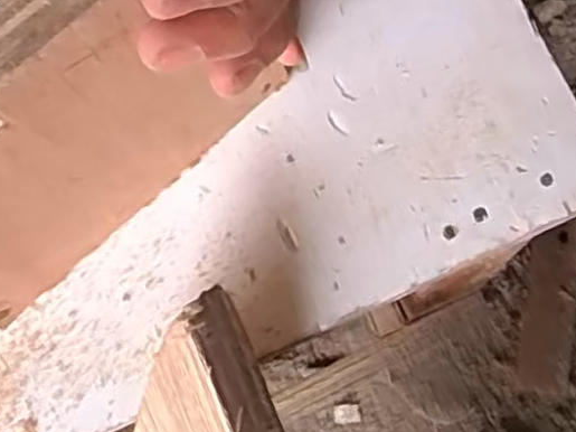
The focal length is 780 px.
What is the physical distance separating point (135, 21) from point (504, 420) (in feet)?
1.28

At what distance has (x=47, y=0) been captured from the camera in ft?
0.58

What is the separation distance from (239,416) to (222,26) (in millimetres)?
106

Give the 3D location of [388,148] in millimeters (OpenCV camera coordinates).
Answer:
(36, -24, 269)

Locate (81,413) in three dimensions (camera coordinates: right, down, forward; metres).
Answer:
(-0.064, 0.062, 0.265)

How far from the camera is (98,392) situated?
0.27 metres

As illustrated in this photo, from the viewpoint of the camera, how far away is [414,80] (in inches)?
10.70

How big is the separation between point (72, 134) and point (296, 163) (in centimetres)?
8.9

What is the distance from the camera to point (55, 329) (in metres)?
0.27

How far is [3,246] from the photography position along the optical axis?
0.751ft

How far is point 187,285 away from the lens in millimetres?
269

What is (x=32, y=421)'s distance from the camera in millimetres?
266

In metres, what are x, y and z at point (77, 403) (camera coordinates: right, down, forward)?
(-0.065, 0.059, 0.266)

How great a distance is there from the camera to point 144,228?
0.28 meters

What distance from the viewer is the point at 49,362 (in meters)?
0.27

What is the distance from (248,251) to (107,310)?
4.9 cm
